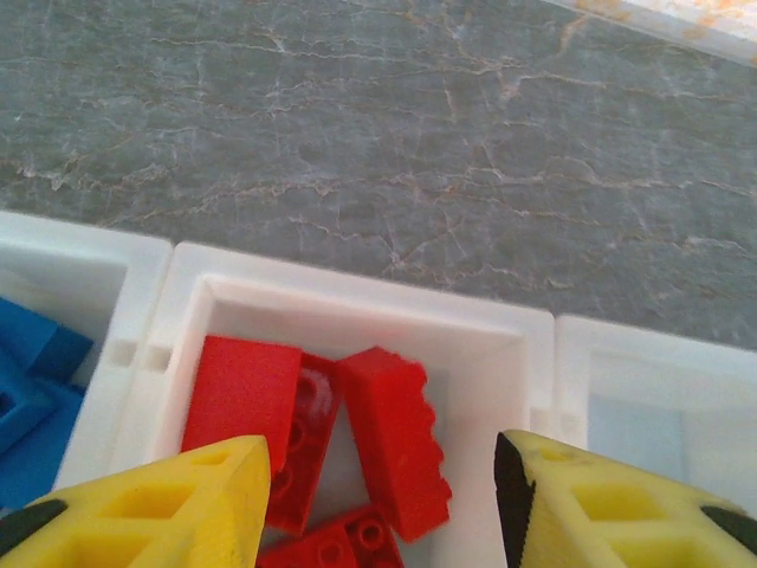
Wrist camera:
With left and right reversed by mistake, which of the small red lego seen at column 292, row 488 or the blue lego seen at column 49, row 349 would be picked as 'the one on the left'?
the small red lego

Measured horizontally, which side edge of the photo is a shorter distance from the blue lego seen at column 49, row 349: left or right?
left

